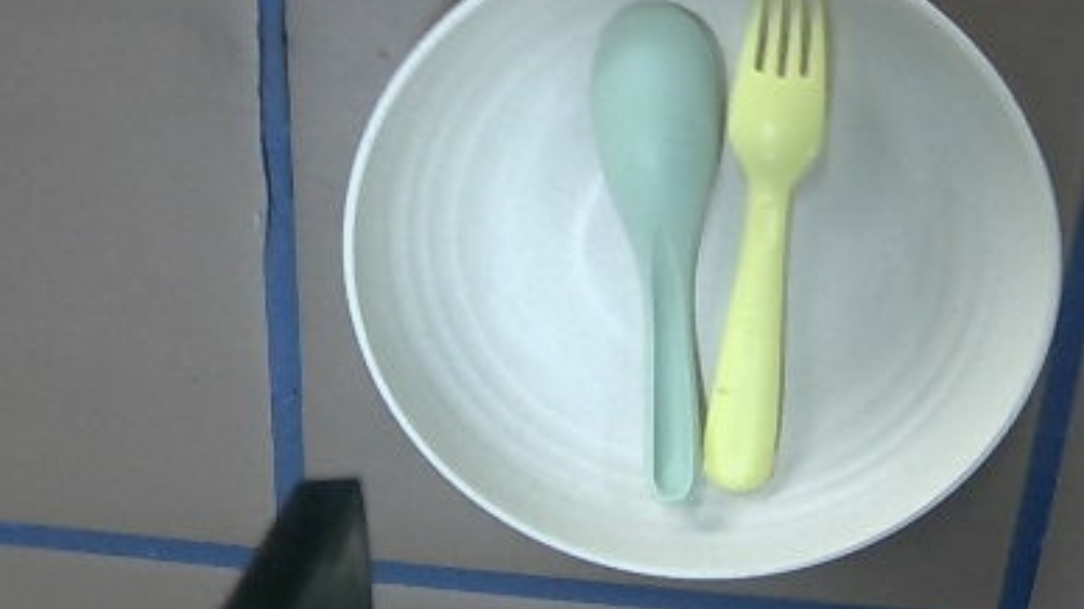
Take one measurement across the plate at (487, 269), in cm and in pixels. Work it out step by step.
Physical size ≈ 19.5 cm
Opposite edges: (345, 250), (1057, 250)
Apparent size = 1057 - 345 = 712 px
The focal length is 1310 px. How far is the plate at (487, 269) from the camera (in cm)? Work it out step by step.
Distance from the camera = focal length × physical size / apparent size = 1310 × 19.5 / 712 = 35.9 cm
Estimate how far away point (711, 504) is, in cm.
40.4
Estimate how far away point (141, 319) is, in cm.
40.2
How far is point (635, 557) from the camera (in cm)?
39.7
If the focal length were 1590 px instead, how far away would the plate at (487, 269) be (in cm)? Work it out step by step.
Distance from the camera = focal length × physical size / apparent size = 1590 × 19.5 / 712 = 43.5 cm
